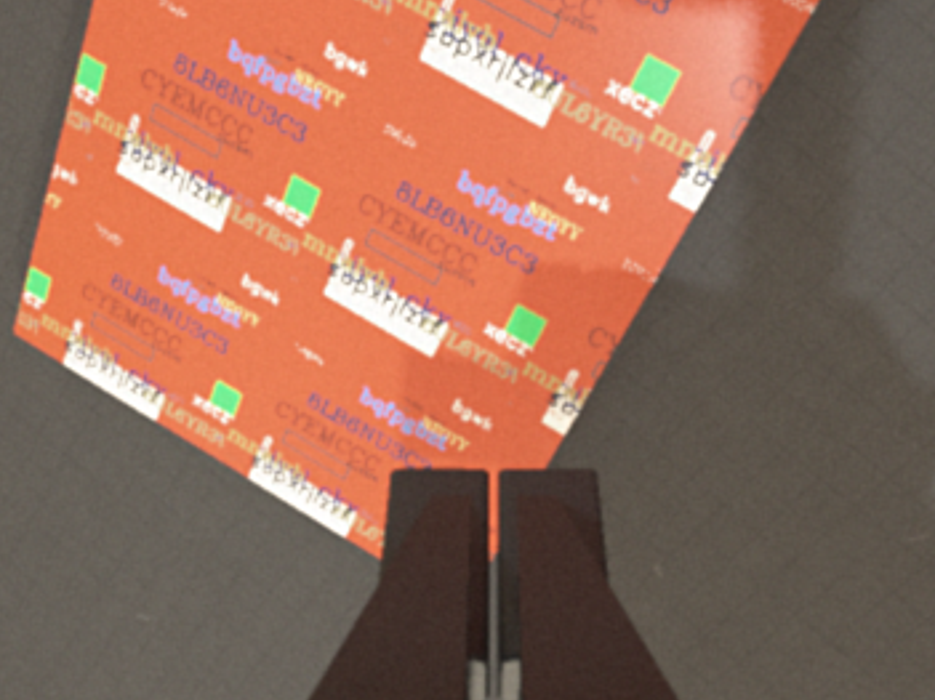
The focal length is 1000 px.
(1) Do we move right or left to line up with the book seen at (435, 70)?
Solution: left
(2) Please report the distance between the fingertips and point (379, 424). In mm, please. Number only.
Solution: 103
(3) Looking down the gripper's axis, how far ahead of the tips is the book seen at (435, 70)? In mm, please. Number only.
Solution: 96
